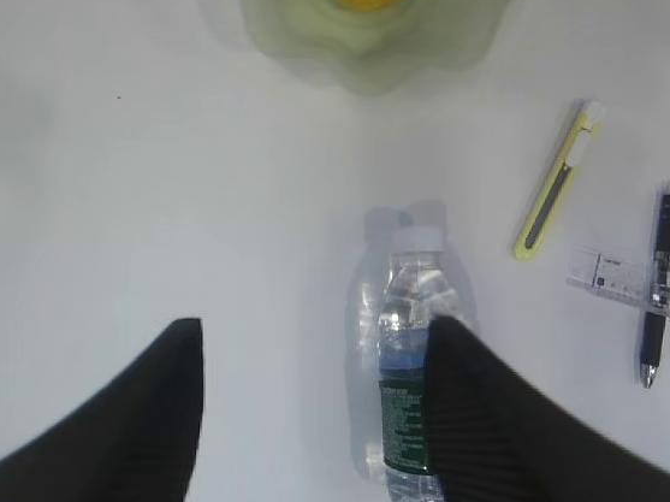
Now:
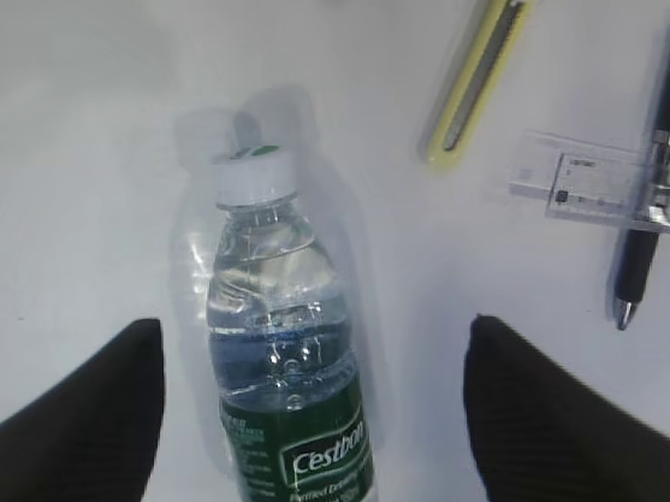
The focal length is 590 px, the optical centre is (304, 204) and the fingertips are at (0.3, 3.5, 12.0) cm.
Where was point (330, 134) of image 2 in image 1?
[453, 231]
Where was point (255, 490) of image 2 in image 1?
[408, 444]
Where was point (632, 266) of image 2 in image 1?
[649, 339]
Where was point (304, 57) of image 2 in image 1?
[442, 184]
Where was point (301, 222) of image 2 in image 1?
[443, 271]
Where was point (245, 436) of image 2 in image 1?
[406, 401]
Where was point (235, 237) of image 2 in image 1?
[402, 273]
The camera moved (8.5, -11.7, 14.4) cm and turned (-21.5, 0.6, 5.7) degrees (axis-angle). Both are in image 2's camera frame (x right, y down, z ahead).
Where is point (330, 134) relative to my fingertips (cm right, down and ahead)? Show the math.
Match in image 1: (453, 231)
Lens distortion: small
Without the rotation = (453, 231) rotated by (21.5, -0.6, -5.7) degrees = (446, -13)
Shift in y = -13 - 134 = -147 px
Pixels from centre = -13 - 204 = -217 px
Depth = (focal length * move down - pixels from centre * move ahead) / shift = (590 * (-11.7) - (-217) * 14.4) / (-147) = (-6903 - (-3124.8)) / (-147) = -3778.2 / (-147) = 25.7 cm
Right of the camera = (x - centre x) * depth / focal length = (330 - 304) * 25.7 / 590 = 1.1 cm
Down from the camera = (y - centre y) * depth / focal length = (134 - 204) * 25.7 / 590 = -3.0 cm
Offset = (right, down, depth) - fingertips = (1.1, -3.0, 25.7) - (0.3, 3.5, 12.0) = (0.8, -6.5, 13.7) cm
Would the fingertips close on that exact spot? no
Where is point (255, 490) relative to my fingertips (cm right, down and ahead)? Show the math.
Match in image 1: (408, 444)
Lens distortion: small
Without the rotation = (408, 444) rotated by (21.5, -0.6, -5.7) degrees = (405, 201)
Shift in y = 201 - 490 = -289 px
Pixels from centre = 201 - 204 = -3 px
Depth = (focal length * move down - pixels from centre * move ahead) / shift = (590 * (-11.7) - (-3) * 14.4) / (-289) = (-6903 - (-43.2)) / (-289) = -6859.8 / (-289) = 23.7 cm
Right of the camera = (x - centre x) * depth / focal length = (255 - 304) * 23.7 / 590 = -2.0 cm
Down from the camera = (y - centre y) * depth / focal length = (490 - 204) * 23.7 / 590 = 11.5 cm
Offset = (right, down, depth) - fingertips = (-2.0, 11.5, 23.7) - (0.3, 3.5, 12.0) = (-2.3, 8.0, 11.7) cm
Would the fingertips close on that exact spot? no
